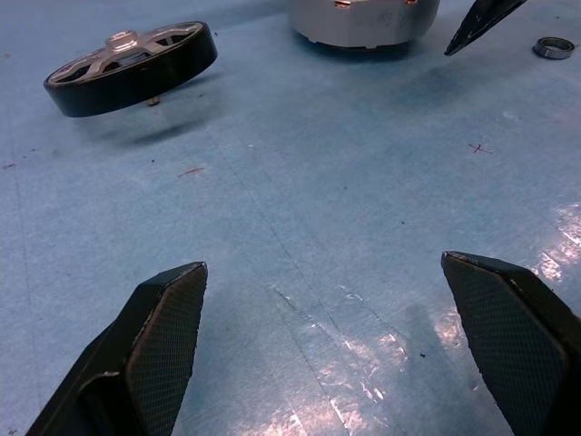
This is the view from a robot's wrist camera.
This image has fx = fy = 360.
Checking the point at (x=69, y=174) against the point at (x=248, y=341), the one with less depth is the point at (x=248, y=341).
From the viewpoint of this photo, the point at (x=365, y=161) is 6 inches away.
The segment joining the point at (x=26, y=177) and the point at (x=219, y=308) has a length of 5 inches.
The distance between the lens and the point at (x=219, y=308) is 5 inches.
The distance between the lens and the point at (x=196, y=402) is 4 inches.
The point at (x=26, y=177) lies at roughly 6 inches from the camera.
